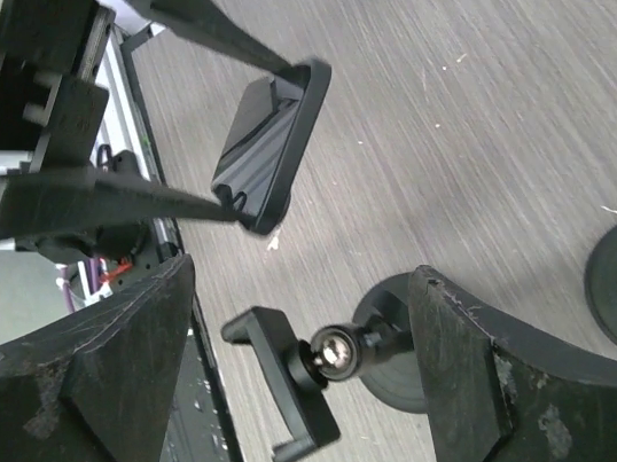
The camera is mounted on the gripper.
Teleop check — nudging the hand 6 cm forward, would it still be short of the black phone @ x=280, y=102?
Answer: yes
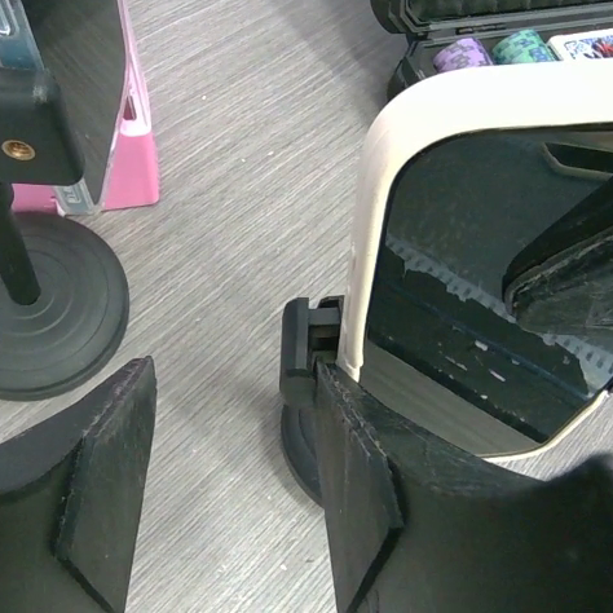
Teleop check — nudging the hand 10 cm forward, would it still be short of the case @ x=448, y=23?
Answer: yes
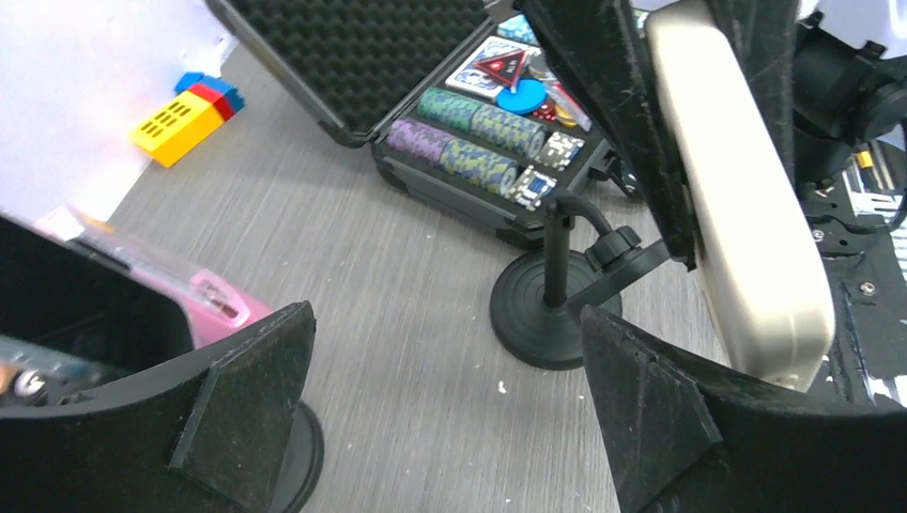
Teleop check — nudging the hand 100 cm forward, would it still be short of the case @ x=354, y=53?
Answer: no
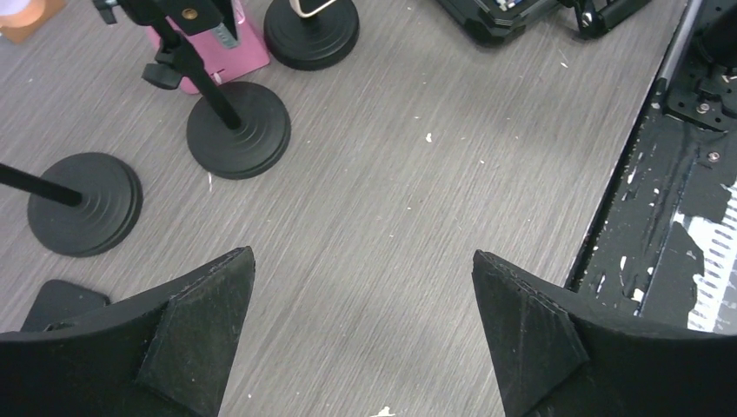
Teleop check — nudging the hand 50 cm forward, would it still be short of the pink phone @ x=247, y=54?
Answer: no
